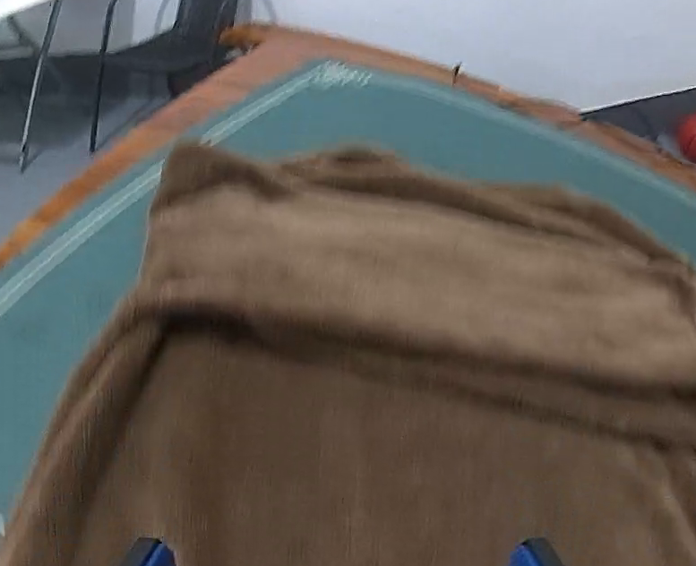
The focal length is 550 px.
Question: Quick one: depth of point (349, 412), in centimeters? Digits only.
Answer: 29

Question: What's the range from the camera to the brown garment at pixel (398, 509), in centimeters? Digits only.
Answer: 25

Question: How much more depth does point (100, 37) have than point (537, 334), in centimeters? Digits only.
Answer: 172

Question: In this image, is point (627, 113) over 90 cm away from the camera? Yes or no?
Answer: Yes.

